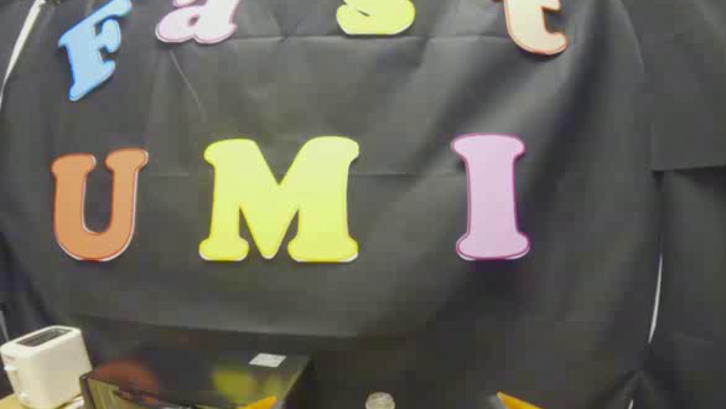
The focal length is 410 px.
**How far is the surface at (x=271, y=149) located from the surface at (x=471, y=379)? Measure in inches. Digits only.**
27.7

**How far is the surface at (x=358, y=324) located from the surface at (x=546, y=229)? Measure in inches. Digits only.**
17.8

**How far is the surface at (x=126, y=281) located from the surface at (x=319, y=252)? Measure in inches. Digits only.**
18.0

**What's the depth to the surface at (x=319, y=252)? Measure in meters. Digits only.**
0.800

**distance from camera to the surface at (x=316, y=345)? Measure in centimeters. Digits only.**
77.2

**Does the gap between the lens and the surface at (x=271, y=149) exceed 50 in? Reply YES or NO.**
NO

